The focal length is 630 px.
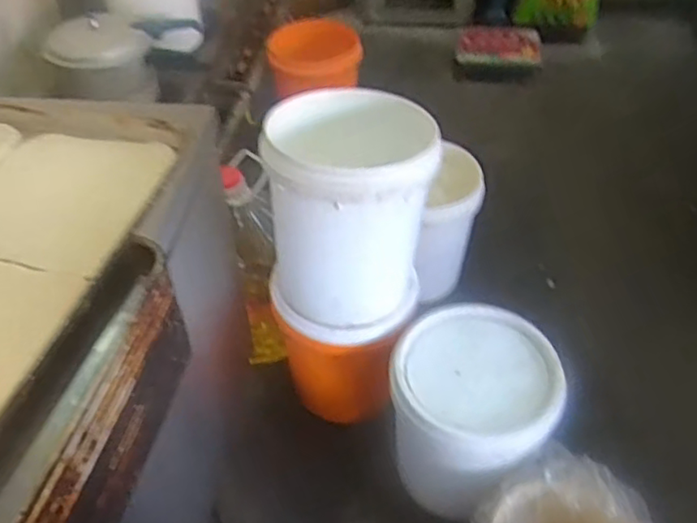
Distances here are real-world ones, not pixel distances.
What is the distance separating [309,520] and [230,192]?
714 mm

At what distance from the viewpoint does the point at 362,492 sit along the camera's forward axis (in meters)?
1.438

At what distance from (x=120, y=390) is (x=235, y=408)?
0.914 m

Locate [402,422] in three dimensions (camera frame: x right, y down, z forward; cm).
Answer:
(10.4, 31.1, 123.2)

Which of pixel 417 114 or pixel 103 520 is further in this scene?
pixel 417 114

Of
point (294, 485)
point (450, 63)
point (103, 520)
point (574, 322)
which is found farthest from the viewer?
point (450, 63)

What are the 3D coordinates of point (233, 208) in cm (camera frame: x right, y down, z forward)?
(-25.0, -11.5, 136.4)

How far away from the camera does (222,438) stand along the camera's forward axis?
4.461ft

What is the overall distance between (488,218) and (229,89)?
2.891 ft

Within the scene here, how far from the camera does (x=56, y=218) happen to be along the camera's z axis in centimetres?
58.5

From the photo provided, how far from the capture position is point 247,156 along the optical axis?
4.634 feet

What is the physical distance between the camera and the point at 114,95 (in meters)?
1.711

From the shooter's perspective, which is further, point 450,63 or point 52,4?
point 450,63

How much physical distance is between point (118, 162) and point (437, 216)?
3.508ft

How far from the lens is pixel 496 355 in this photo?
1.215 meters

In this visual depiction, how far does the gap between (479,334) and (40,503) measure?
94.9cm

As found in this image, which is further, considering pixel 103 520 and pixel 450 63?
pixel 450 63

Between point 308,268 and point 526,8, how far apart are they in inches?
76.70

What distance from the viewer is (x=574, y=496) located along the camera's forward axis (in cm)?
112.7

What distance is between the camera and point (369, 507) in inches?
56.32

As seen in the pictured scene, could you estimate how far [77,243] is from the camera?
55.7 cm

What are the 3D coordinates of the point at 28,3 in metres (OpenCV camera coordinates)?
(-0.943, -0.761, 1.824)

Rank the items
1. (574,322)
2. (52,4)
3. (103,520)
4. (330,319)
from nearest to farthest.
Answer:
(103,520) < (330,319) < (574,322) < (52,4)
